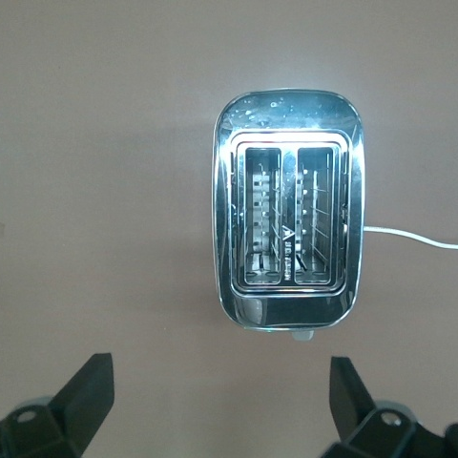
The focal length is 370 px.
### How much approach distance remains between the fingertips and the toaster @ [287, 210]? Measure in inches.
That'd be 8.8 inches.

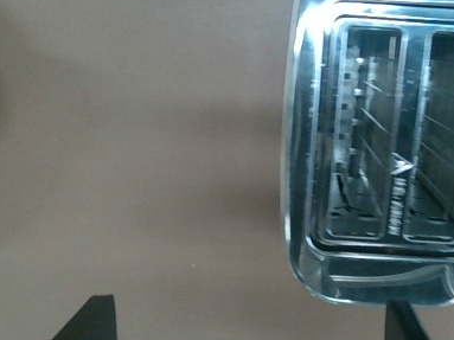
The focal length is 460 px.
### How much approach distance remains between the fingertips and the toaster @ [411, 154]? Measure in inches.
That'd be 5.6 inches.

